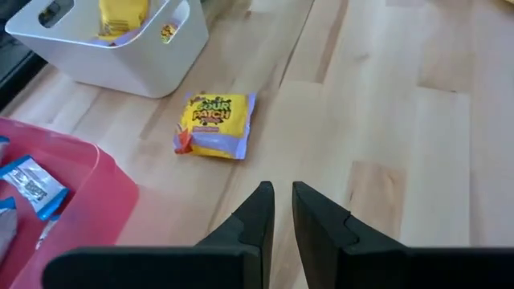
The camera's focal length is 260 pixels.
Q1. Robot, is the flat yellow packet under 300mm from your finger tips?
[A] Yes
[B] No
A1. A

